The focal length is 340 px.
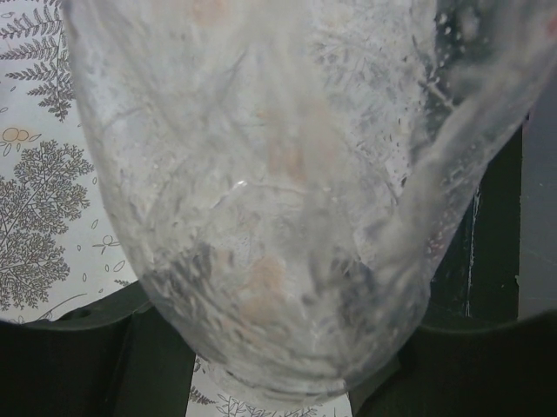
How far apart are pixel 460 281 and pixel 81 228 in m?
0.32

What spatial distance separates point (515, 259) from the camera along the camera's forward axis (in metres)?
0.33

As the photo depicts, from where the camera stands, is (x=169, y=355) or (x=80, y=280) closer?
(x=169, y=355)

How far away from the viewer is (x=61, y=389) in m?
0.05

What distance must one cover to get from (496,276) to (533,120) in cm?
19.4

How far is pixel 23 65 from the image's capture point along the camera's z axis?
0.26m

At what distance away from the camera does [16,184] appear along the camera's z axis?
0.785 feet

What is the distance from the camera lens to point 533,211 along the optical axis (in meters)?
0.35

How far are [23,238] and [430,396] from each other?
0.866ft

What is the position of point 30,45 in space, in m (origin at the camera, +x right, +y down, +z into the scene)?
(-0.189, -0.130, 0.264)

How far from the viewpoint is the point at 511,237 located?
0.33 meters

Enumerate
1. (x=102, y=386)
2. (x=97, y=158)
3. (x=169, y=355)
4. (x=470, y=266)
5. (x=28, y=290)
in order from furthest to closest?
(x=470, y=266)
(x=97, y=158)
(x=28, y=290)
(x=169, y=355)
(x=102, y=386)

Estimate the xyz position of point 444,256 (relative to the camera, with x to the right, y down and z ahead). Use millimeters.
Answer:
(160, 42, 314)

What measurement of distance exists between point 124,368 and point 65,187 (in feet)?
0.72

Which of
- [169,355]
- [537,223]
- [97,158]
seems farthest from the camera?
[537,223]

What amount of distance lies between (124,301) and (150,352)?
0.046 ft

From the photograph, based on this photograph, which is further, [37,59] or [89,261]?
[37,59]

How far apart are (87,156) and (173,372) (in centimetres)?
20.8

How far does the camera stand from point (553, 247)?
0.34 meters

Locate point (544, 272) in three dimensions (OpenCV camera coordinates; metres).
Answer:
(0.270, 0.060, 0.333)

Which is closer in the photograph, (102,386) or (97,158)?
(102,386)

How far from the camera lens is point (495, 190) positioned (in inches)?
13.45

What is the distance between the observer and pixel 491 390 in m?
0.05
